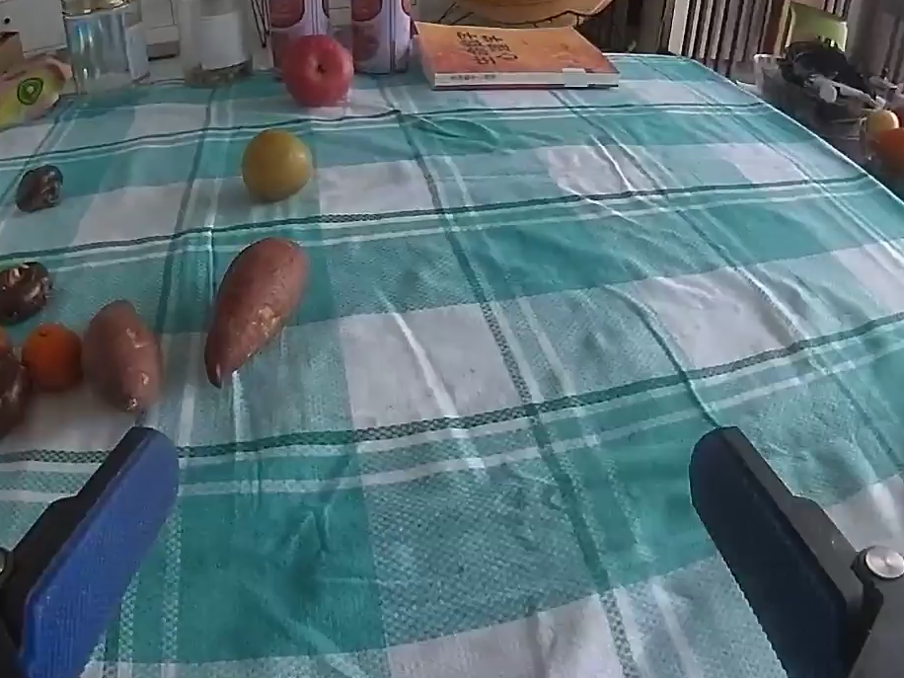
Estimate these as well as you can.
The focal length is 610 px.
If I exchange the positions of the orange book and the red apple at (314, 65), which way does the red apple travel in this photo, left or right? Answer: right
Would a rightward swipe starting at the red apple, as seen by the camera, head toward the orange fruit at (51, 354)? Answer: no
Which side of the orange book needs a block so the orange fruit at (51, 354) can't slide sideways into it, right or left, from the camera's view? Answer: left
